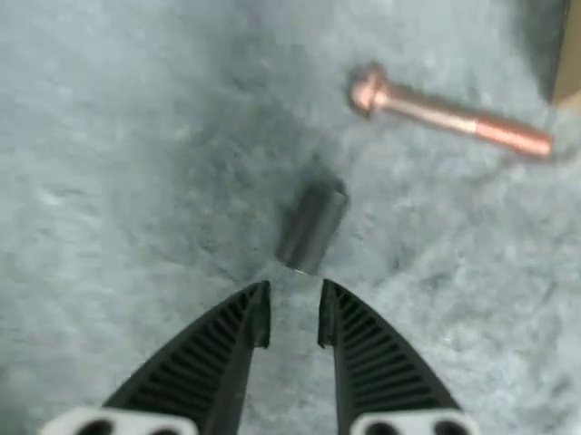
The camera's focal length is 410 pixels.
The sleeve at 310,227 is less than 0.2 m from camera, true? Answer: yes
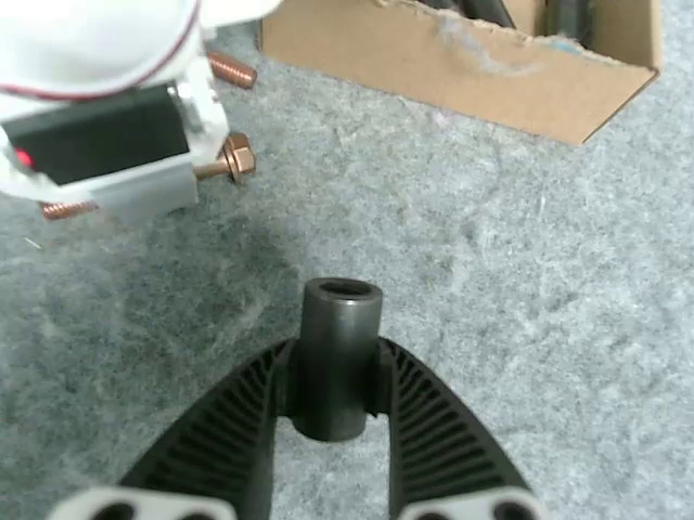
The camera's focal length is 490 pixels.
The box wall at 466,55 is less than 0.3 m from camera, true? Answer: yes
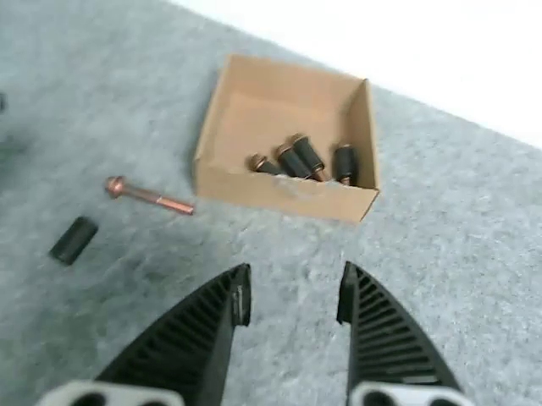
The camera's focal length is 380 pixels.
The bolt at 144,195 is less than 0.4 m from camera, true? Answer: yes
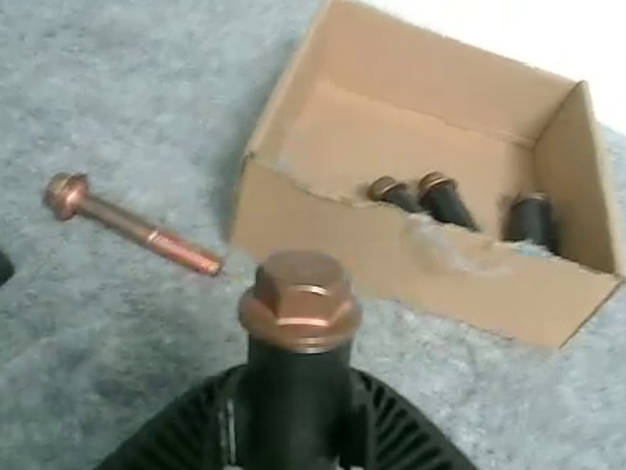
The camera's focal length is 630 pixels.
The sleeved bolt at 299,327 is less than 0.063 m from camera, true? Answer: no
